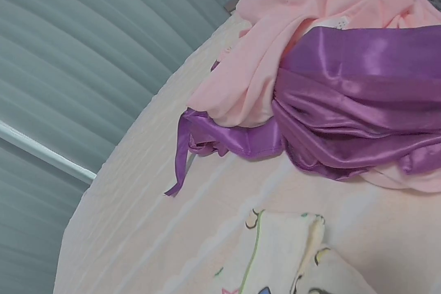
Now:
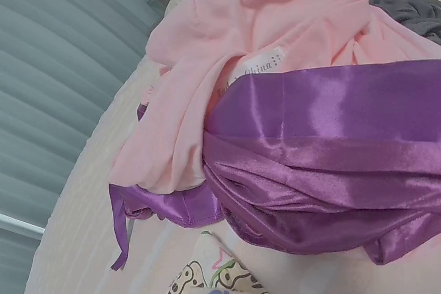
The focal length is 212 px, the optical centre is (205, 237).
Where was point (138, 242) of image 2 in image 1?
[195, 174]
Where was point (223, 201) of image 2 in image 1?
[285, 130]
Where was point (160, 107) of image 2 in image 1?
[244, 47]
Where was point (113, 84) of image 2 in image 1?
[184, 50]
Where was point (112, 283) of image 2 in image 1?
[162, 208]
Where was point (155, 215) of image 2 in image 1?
[216, 152]
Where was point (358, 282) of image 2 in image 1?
[391, 209]
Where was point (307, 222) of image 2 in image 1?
[352, 144]
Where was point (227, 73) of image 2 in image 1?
[302, 30]
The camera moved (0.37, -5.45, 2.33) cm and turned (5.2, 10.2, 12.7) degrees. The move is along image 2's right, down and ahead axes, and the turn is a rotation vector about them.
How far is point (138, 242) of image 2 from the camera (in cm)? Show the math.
Same point in image 1: (195, 174)
Lens distortion: small
Without the rotation = (195, 174) rotated by (-5.2, -10.2, -12.7) degrees = (146, 201)
Parallax in y = 201 - 242 = -41 px
Pixels from centre = 201 - 237 = -36 px
Depth = (focal length · move down - pixels from centre · move ahead) / parallax = (212 · (-5.45) - (-36) · 2.33) / (-41) = (-1155.4 - (-83.88)) / (-41) = -1071.52 / (-41) = 26.1 cm
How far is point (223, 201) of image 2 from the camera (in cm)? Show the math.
Same point in image 1: (285, 130)
Lens distortion: too large to triangulate
Depth by eye ≈ 13.9 cm
